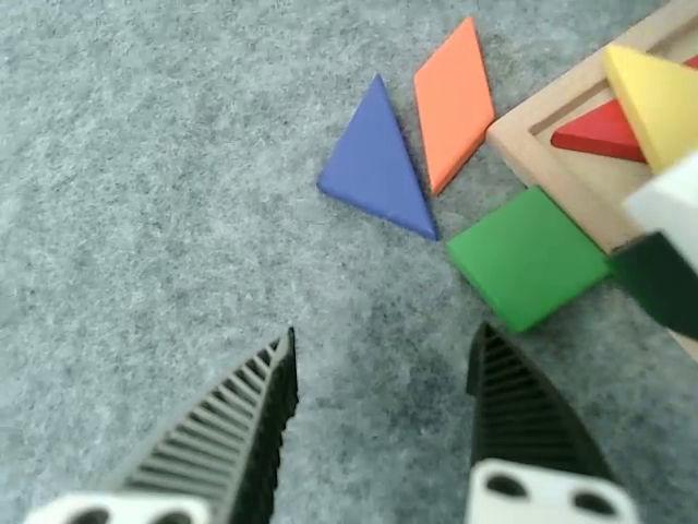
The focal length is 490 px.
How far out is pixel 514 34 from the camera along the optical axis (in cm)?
19.1

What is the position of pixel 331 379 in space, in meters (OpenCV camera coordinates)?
(-0.005, 0.037, 0.159)

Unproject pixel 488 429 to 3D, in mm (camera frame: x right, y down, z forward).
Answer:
(25, 29, 88)

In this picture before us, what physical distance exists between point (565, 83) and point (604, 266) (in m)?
0.07

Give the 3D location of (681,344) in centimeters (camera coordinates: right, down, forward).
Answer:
(9.7, 2.3, 14.3)

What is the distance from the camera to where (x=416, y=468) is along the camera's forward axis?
0.478ft

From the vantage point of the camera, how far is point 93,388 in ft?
0.57

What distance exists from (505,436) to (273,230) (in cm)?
11.8

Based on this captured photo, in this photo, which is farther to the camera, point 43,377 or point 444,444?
point 43,377

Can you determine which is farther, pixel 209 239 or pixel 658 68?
pixel 209 239

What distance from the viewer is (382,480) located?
0.480 ft

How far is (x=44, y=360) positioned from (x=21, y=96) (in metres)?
0.13

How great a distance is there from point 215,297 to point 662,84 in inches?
6.28

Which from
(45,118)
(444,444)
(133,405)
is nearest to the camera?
(444,444)

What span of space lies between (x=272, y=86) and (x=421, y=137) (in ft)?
0.22

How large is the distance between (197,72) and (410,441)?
0.566 feet

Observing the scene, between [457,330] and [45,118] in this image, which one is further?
[45,118]

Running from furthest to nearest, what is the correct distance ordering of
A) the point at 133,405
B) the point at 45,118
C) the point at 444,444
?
1. the point at 45,118
2. the point at 133,405
3. the point at 444,444

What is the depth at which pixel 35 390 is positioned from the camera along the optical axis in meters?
0.18

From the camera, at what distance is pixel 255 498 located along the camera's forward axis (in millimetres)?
85

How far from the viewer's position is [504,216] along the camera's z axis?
157 millimetres

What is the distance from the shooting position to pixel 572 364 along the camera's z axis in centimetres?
14.8

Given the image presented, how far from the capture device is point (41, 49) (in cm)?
23.5
